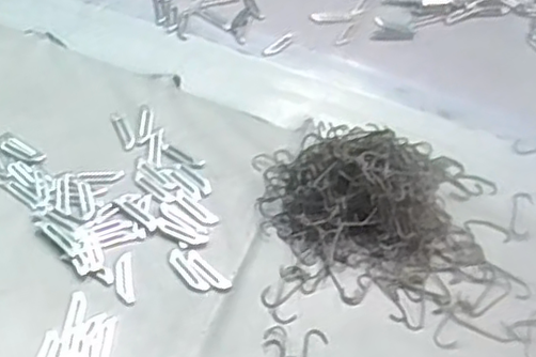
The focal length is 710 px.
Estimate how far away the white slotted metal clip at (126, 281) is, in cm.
49.5
